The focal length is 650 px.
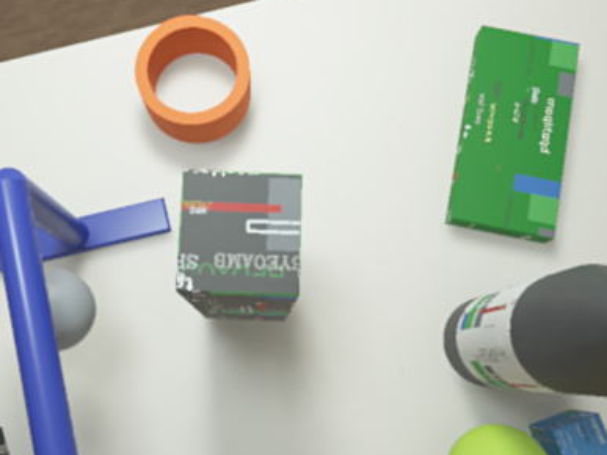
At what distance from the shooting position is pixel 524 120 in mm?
584

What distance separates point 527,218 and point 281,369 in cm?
24.4

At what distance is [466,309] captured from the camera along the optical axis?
1.718 ft

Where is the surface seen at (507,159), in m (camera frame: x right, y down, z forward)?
(0.174, -0.058, 0.575)

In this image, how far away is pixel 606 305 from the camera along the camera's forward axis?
1.122ft

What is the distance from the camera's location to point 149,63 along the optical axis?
553 mm

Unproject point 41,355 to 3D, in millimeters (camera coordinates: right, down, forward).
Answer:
(-152, 74, 368)

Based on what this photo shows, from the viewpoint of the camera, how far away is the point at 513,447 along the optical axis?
481mm

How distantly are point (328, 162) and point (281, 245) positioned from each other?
240 mm

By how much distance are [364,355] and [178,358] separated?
15.8cm

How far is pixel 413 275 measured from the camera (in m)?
0.571

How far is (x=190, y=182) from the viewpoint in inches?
14.30

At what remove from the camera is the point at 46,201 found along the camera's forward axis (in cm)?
43.6

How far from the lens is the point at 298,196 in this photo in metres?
0.366

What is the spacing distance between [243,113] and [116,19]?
2.795 feet

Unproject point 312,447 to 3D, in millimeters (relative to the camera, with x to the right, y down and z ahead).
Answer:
(8, 182, 535)
